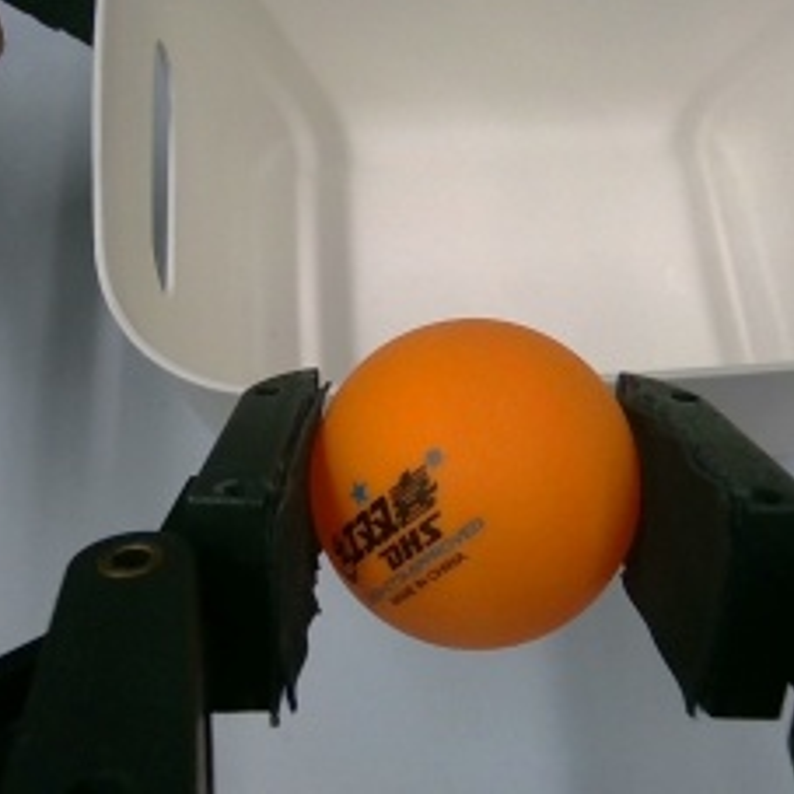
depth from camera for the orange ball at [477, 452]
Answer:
79 millimetres
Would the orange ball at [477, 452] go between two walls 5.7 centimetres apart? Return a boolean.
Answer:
true
